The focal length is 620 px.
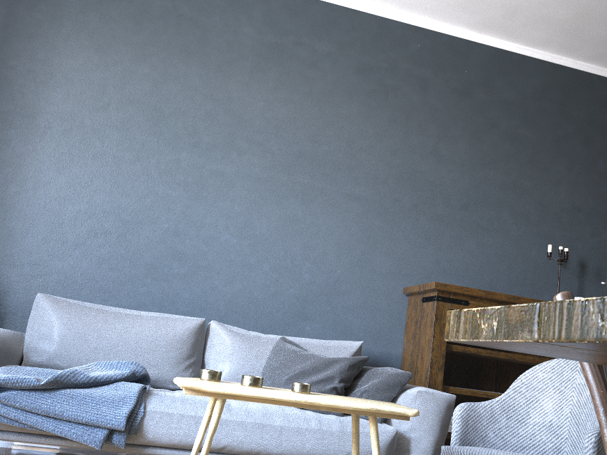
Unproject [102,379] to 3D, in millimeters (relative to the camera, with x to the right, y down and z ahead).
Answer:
(-851, 644, 2612)

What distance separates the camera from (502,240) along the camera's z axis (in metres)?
4.08

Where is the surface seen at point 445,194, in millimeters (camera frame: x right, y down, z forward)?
(929, -214, 4037)

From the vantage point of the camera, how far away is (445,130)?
4.12 m

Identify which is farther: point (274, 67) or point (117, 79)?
point (274, 67)

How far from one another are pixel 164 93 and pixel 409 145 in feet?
5.17

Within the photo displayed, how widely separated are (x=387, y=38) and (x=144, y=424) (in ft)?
9.50

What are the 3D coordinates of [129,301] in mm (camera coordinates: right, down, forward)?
(-976, 414, 3462)

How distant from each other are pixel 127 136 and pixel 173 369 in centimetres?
140

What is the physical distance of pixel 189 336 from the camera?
318cm

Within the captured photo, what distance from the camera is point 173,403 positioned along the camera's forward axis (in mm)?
2616

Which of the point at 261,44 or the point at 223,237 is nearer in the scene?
the point at 223,237

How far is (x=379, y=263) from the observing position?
385cm

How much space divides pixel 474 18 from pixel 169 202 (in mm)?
2332

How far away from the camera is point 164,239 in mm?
3566

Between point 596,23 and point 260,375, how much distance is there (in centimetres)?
306

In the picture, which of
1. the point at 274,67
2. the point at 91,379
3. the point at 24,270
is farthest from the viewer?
the point at 274,67

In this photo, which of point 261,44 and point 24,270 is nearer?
point 24,270

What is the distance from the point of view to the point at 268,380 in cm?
302

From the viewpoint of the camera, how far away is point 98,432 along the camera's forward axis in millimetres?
2375

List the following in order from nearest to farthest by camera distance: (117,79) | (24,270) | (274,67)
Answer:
(24,270), (117,79), (274,67)

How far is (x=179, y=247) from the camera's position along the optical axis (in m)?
3.58

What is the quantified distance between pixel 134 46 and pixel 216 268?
1.42 m
